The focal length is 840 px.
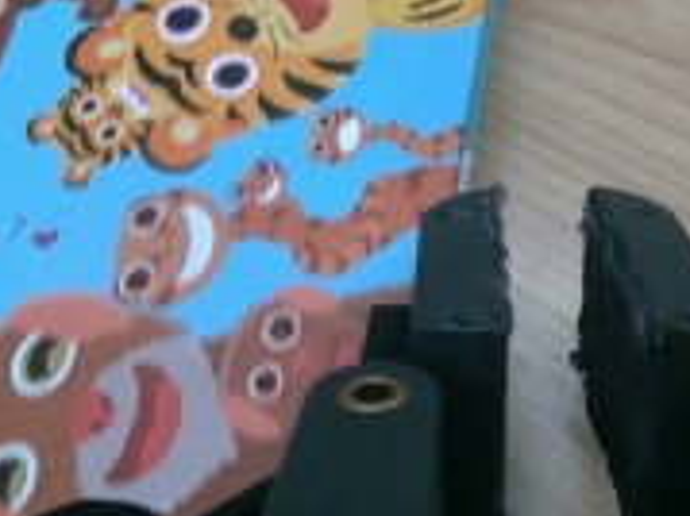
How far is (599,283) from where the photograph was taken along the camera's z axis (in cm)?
8.7

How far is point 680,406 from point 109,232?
82 millimetres

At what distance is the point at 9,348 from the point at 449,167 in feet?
0.205

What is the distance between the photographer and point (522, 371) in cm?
12.0

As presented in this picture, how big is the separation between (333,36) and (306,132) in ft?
0.056

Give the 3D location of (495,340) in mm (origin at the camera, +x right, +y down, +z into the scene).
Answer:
(13, 7, 72)

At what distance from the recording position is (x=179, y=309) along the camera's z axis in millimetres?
114

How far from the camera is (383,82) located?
0.358 feet

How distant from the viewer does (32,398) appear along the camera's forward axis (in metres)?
0.113

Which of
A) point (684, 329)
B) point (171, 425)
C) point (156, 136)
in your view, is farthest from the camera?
point (156, 136)

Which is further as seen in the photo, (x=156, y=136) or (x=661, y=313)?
(x=156, y=136)

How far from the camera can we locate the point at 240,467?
99mm

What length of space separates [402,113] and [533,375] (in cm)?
4.3

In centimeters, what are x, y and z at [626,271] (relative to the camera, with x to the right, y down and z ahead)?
(2.8, 0.1, 7.9)

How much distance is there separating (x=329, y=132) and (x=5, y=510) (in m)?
0.062

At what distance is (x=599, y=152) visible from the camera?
0.134m

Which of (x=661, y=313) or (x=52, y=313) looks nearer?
(x=661, y=313)

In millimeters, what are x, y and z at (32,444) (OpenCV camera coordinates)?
(-37, 23, 110)

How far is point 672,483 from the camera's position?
0.073m

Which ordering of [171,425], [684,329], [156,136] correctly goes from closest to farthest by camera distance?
[684,329] → [171,425] → [156,136]

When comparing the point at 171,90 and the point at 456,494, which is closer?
the point at 456,494

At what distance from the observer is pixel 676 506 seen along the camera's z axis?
0.074 m

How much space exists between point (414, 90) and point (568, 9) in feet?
0.190
